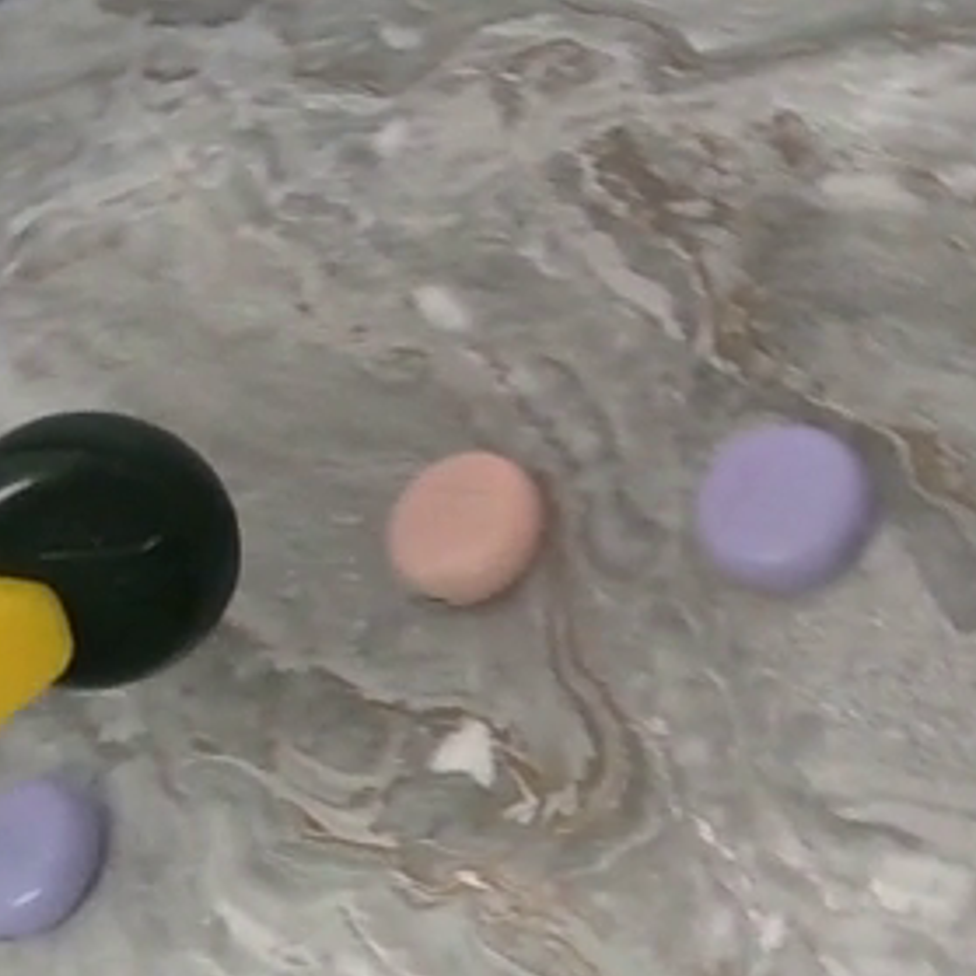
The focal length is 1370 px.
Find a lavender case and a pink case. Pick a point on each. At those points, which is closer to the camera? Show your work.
Lavender case: at (781, 505), depth ≈ 36.8 cm
Pink case: at (467, 529), depth ≈ 40.8 cm
Comparison: 36.8 < 40.8
Closer: lavender case
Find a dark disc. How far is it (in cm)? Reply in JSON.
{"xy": [96, 547], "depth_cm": 22.2}
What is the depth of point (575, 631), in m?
0.395
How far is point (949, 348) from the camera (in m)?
0.399
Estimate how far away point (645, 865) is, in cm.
34.7
